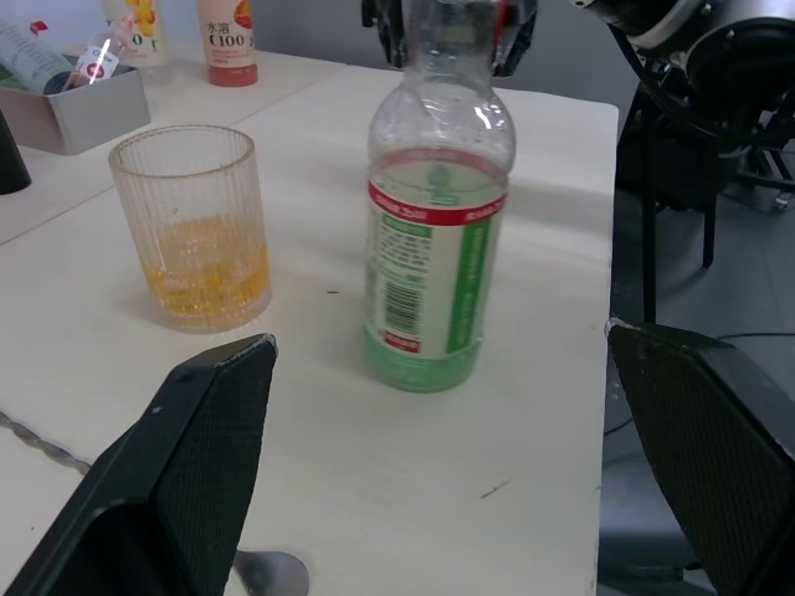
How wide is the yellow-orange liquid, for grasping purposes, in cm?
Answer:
6.4 cm
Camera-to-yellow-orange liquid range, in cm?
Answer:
25.2 cm
